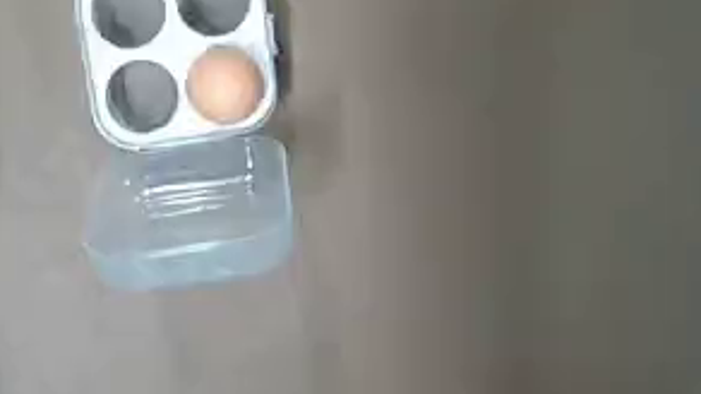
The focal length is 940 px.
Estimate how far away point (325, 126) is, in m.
0.54
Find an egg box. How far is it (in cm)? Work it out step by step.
Position in the image: (159, 8)
Edges: (84, 60), (271, 29)
Size in pixels = sqrt((271 - 84)^2 + (60 - 29)^2) = 190 px
Real size: about 10.4 cm
Depth = focal length * real size / size in pixels = 940 * 10.4 / 190 = 51.5 cm
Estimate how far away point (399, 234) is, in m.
0.56
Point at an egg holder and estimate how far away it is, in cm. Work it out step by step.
Position in the image: (190, 207)
Edges: (95, 124), (274, 107)
Size in pixels = sqrt((274 - 95)^2 + (124 - 107)^2) = 180 px
Real size: about 10.1 cm
Depth = focal length * real size / size in pixels = 940 * 10.1 / 180 = 52.7 cm
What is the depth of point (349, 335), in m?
0.57
